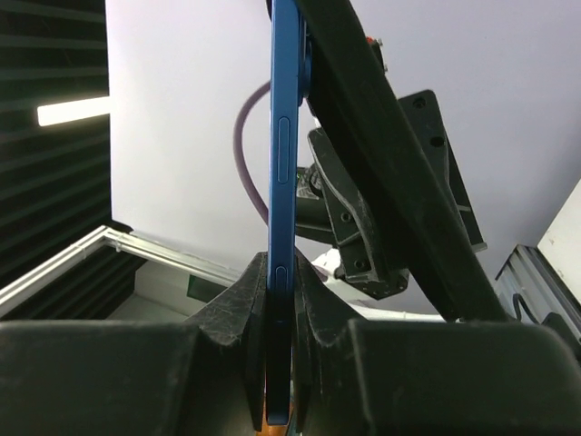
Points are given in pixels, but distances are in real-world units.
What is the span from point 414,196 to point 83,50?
2.721m

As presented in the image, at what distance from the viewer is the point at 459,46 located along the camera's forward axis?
582mm

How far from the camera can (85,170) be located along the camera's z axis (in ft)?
8.602

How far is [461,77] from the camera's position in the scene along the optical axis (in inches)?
23.67

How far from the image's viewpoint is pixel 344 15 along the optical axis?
11.0 cm

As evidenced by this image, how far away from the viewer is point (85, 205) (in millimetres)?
2710

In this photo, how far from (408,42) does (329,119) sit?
0.559m

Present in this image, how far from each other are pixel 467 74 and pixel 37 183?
100.27 inches

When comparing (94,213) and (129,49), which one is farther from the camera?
(94,213)

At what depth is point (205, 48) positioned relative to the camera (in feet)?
2.203

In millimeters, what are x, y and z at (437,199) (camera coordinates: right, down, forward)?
(55, -6, 132)

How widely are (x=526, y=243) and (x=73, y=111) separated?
89.99 inches

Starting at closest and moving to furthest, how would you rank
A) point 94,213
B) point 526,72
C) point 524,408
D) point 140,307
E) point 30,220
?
point 524,408 → point 526,72 → point 30,220 → point 94,213 → point 140,307

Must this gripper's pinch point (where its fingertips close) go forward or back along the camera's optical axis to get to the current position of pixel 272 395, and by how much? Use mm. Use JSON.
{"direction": "back", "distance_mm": 45}

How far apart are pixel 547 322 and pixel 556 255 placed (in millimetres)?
115

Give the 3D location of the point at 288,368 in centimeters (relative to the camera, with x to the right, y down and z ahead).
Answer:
(0.0, 4.5, 10.5)

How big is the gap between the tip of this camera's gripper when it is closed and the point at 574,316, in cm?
55.1

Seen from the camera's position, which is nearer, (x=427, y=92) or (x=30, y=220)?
(x=427, y=92)

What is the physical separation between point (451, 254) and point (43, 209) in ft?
9.216

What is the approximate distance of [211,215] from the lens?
838 mm

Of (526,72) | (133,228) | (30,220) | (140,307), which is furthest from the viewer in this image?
(140,307)

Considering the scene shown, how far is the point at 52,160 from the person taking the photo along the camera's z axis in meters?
2.329

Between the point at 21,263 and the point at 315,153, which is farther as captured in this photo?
the point at 21,263

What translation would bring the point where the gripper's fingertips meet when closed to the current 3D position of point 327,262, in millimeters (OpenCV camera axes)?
(48, 35, 271)

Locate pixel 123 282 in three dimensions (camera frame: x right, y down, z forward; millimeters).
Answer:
(-1548, 610, 3324)

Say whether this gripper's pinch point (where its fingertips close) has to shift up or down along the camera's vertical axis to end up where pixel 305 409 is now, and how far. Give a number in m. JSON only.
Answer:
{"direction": "down", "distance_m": 0.017}

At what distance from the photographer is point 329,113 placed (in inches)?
5.26
